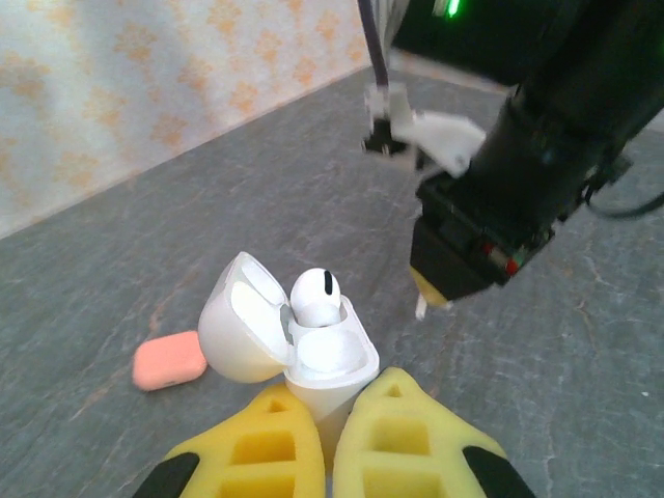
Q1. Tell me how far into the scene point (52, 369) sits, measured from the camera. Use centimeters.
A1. 35.7 centimeters

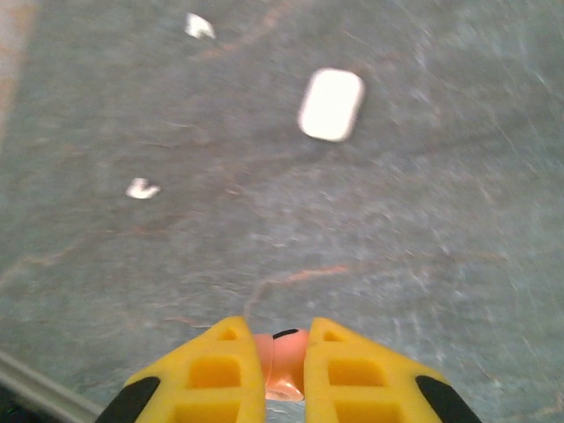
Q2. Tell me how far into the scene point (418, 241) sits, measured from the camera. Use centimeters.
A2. 25.7 centimeters

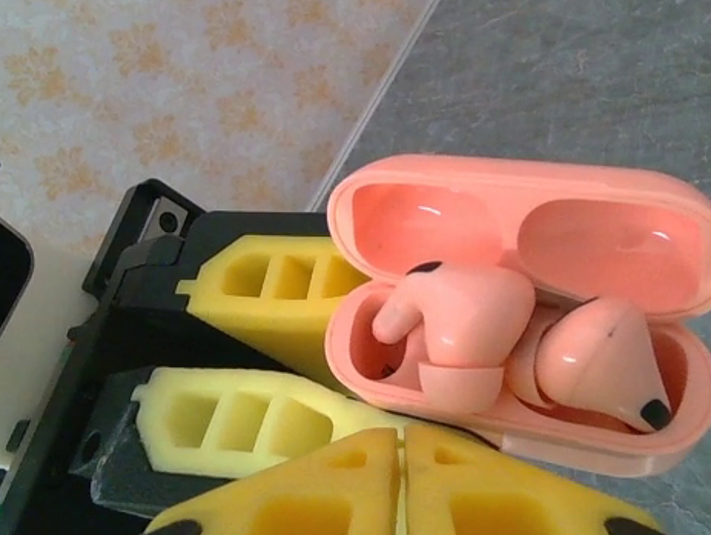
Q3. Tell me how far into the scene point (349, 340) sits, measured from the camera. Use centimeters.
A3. 10.2 centimeters

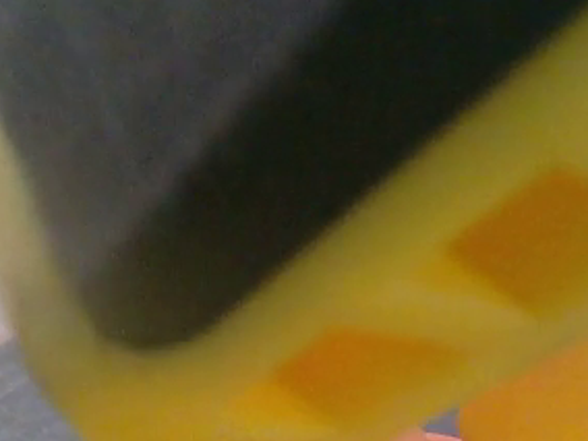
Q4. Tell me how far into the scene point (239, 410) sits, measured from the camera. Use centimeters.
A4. 3.6 centimeters

